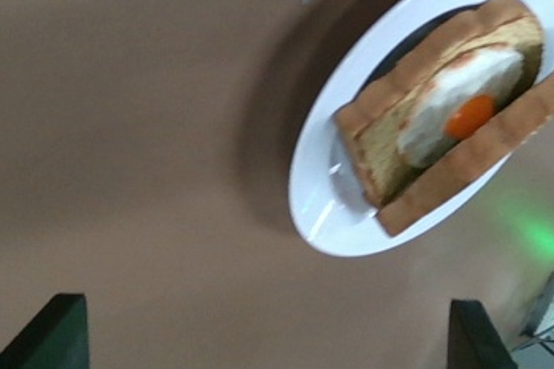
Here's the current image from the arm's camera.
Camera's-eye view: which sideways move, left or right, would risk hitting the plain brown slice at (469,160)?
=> right
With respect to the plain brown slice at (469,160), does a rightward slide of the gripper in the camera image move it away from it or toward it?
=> toward it
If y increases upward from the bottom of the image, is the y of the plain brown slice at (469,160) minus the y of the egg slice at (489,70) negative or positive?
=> negative
